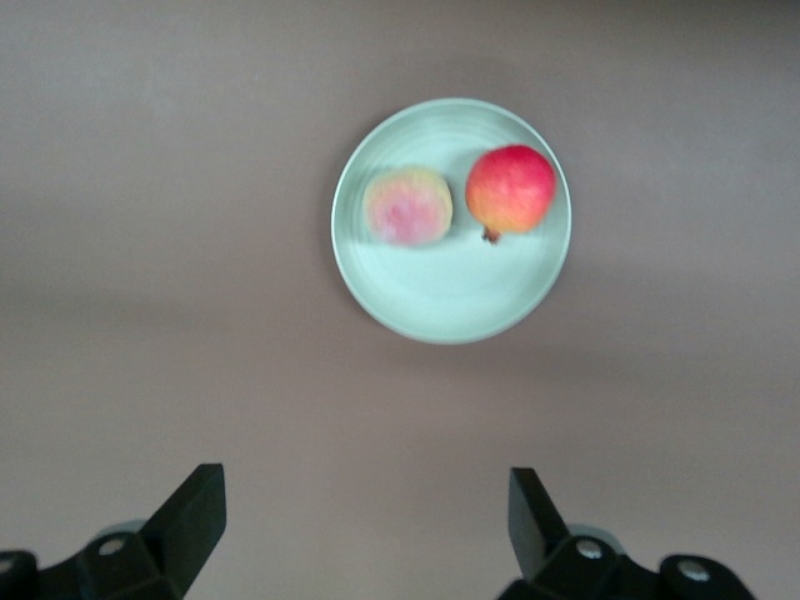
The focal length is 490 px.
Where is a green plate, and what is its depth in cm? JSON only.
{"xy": [456, 290], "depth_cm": 49.4}
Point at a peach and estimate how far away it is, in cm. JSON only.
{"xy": [406, 200], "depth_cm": 40.1}
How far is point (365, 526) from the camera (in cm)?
57.0
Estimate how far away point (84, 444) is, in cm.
52.2
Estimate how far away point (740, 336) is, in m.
0.528
